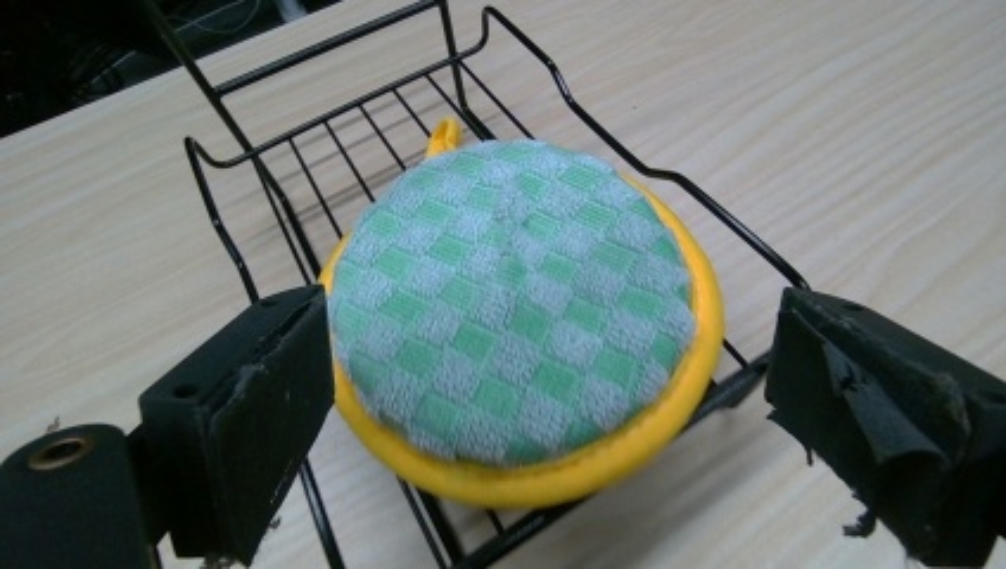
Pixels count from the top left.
Q: Teleop here, how wide is the round pot holder at (518,278) so I can set the jaws? Reply in plain English.
A: Side to side, the width of the round pot holder at (518,278) is about 11 cm.
Q: Depth estimate for the round pot holder at (518,278), please. Reply in plain English.
A: The camera is separated from the round pot holder at (518,278) by 14 cm.
